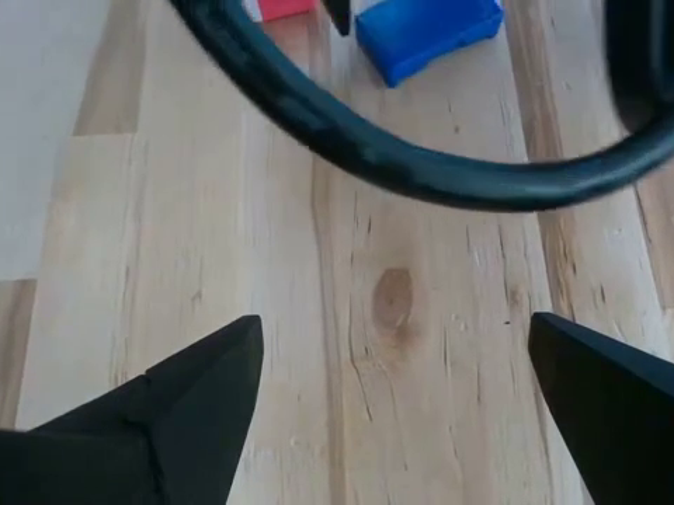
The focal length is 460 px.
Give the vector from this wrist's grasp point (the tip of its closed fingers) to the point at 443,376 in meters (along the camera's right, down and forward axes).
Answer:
(0.026, 0.031, 0.072)

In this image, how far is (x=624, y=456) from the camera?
72 millimetres

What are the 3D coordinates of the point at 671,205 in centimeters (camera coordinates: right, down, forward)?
(14.8, -2.1, 19.1)

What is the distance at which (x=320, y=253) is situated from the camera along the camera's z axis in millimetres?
199

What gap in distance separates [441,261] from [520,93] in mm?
93

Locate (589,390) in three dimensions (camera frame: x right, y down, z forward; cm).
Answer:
(4.7, 2.6, 8.1)

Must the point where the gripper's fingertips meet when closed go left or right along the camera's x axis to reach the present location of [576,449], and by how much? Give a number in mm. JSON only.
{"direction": "right", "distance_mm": 30}

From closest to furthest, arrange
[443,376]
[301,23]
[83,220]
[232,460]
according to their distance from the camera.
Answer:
[232,460], [443,376], [83,220], [301,23]

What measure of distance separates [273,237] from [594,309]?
0.14 meters

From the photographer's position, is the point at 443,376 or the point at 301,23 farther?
the point at 301,23

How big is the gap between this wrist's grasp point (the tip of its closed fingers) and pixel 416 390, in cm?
8.2

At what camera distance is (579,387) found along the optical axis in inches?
3.30

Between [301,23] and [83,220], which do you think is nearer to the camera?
[83,220]

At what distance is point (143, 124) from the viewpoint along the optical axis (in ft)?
0.74

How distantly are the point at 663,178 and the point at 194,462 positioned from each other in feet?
0.72

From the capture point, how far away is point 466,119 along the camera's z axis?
0.693 feet

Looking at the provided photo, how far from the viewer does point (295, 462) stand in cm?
17.7

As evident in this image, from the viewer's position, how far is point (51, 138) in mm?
227

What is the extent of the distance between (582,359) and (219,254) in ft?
0.51

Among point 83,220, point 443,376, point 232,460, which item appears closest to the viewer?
point 232,460

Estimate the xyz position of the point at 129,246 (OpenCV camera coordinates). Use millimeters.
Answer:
(-92, -3, 208)

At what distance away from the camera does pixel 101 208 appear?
8.44 inches

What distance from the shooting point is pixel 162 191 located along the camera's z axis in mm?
214

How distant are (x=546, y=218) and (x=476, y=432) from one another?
9.6 centimetres

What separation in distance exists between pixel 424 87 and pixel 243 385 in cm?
17.6

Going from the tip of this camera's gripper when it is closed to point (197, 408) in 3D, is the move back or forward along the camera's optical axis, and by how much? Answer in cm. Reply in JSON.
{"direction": "back", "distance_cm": 3.6}

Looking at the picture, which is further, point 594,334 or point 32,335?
point 32,335
